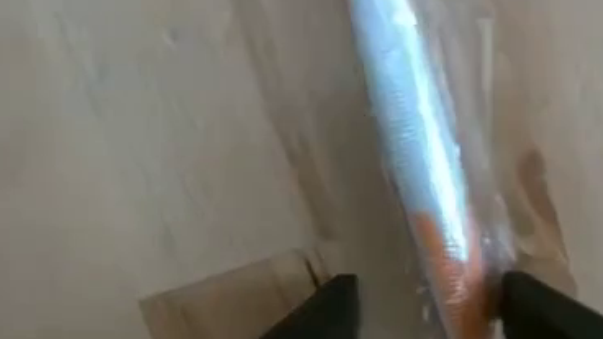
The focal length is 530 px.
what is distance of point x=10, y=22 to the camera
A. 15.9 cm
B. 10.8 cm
B. 10.8 cm
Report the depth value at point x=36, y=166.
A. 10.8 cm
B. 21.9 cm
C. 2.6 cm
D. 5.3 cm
A. 10.8 cm
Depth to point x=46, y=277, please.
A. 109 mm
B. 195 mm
A. 109 mm
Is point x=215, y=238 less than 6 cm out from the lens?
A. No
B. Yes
A. No
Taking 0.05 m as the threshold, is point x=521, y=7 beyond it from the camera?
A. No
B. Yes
B. Yes
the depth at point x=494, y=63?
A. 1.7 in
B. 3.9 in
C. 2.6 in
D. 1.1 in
B. 3.9 in
